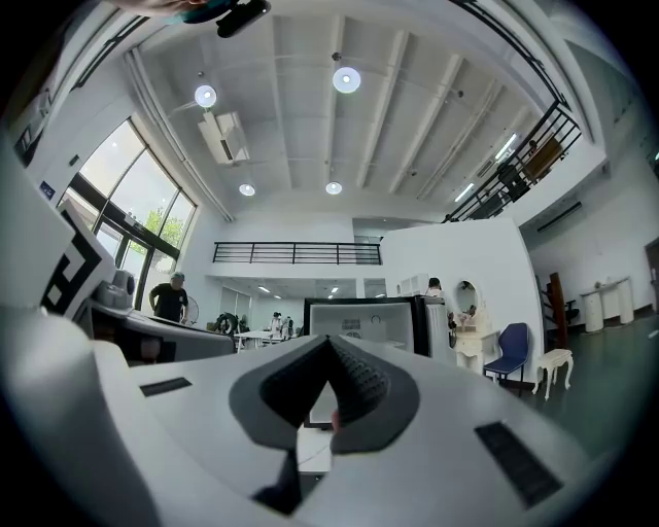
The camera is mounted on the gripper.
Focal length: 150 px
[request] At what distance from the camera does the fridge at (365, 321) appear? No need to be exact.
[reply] 70 cm
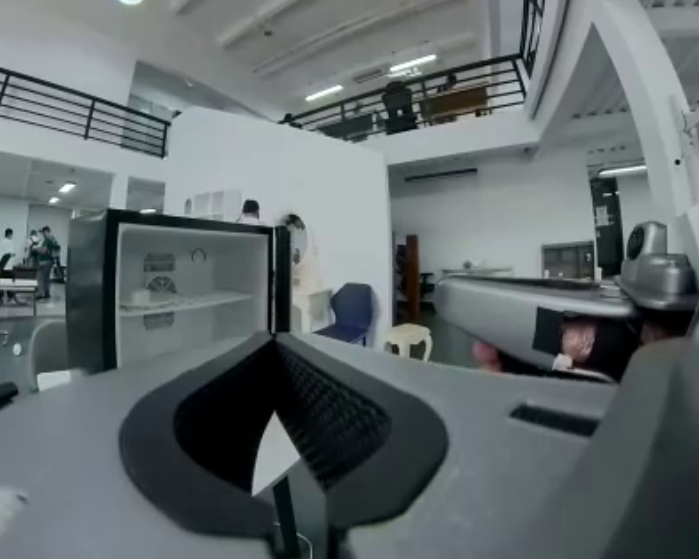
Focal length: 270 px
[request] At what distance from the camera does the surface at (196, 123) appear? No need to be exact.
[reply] 302 cm
